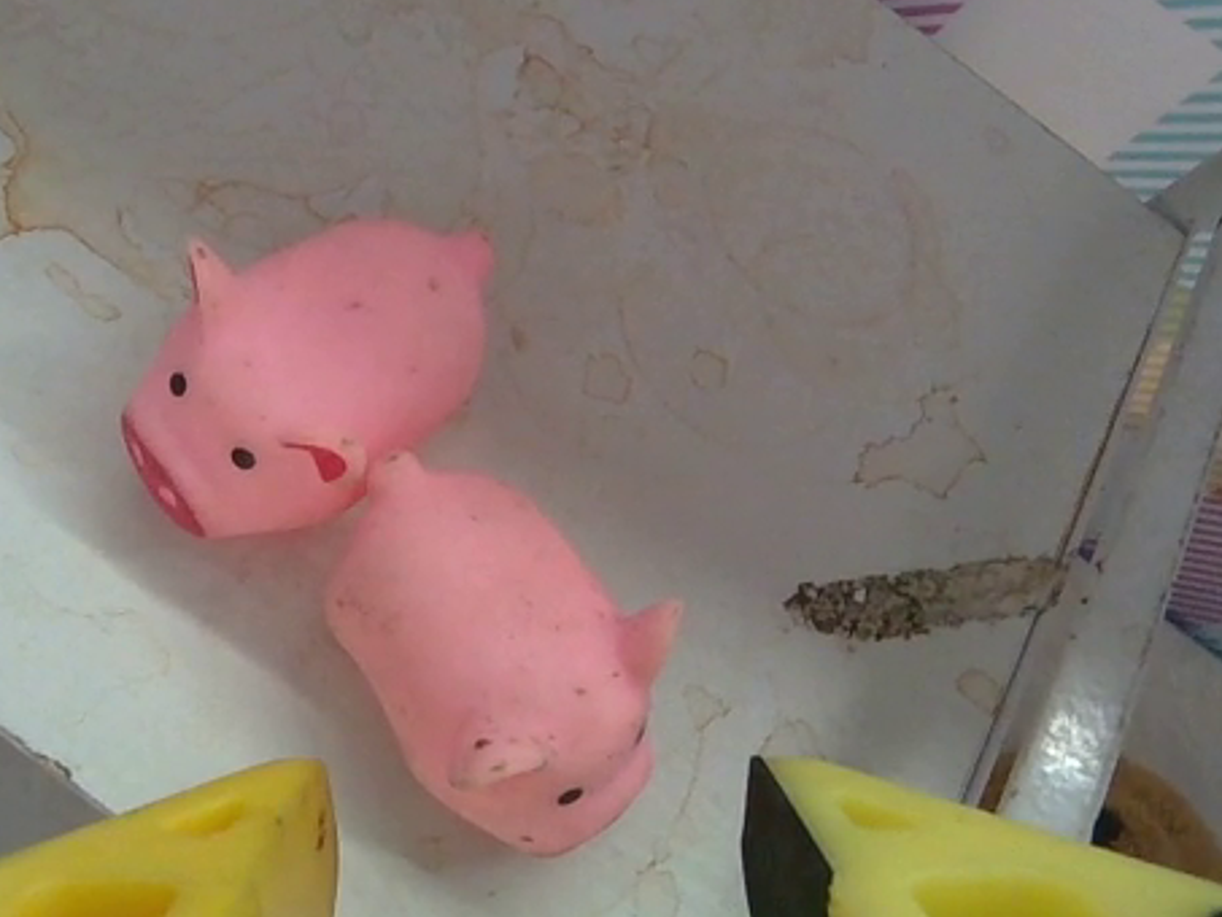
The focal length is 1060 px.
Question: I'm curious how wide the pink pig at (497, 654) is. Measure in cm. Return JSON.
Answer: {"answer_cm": 4.3}

